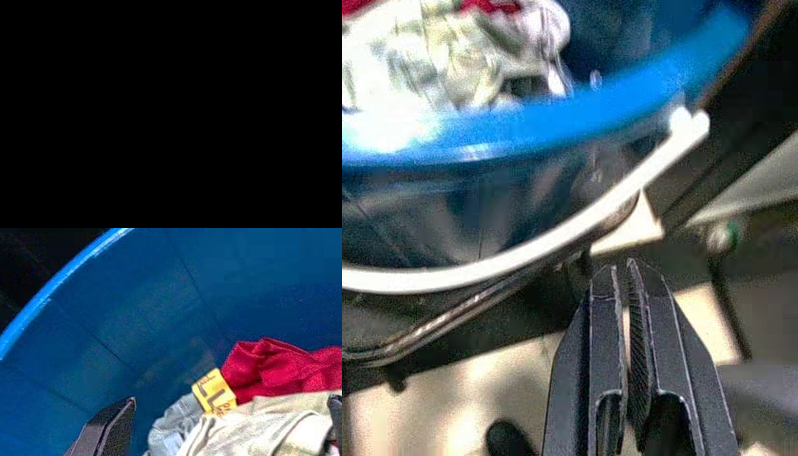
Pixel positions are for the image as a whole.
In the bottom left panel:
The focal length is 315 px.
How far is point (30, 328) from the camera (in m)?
0.196
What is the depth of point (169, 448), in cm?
24.5
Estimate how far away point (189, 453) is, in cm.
21.7
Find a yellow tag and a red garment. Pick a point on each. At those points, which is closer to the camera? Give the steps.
Yellow tag: pixel (214, 391), depth: about 27.7 cm
Red garment: pixel (315, 370), depth: about 24.1 cm
Depths: 24.1 < 27.7
Answer: red garment
